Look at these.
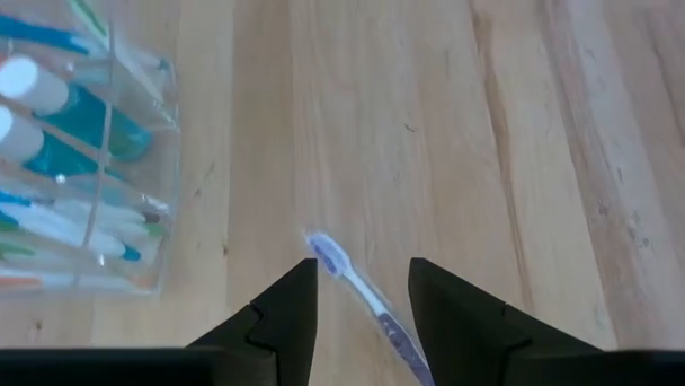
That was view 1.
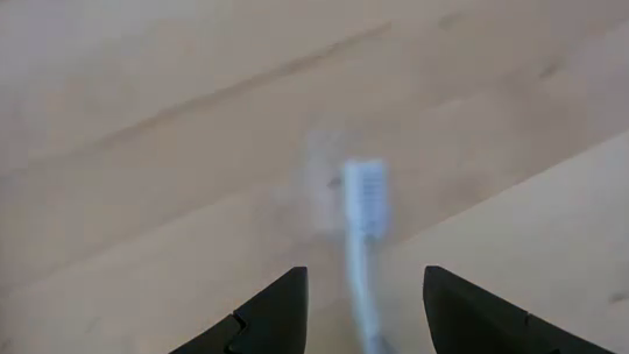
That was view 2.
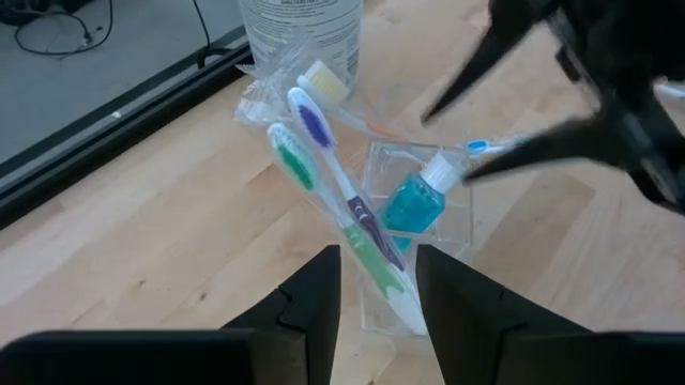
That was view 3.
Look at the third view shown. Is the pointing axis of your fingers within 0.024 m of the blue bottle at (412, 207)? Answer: No
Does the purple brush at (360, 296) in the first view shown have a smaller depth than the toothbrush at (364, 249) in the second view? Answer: No
